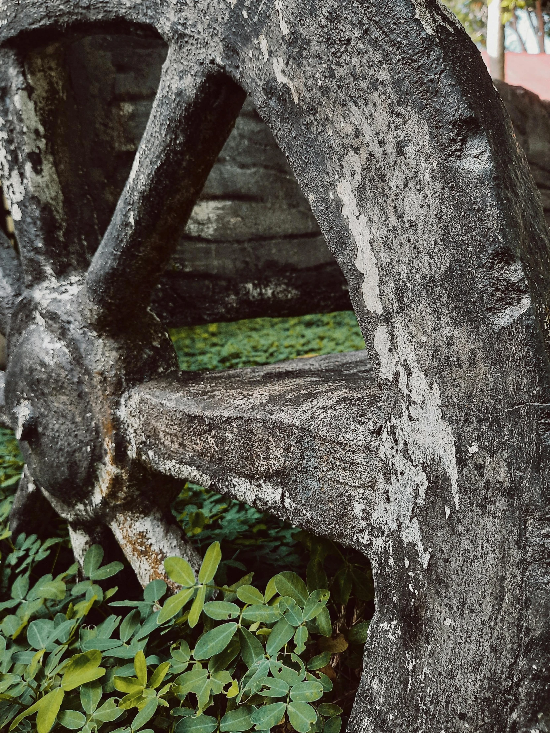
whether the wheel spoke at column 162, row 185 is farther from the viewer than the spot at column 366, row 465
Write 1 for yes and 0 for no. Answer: 1
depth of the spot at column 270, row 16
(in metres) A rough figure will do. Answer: 0.69 metres
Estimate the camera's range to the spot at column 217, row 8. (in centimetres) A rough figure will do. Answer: 73 centimetres
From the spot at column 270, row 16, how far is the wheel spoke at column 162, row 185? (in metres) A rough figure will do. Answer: 0.21 metres
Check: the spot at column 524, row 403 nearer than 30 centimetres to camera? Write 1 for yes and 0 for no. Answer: 0
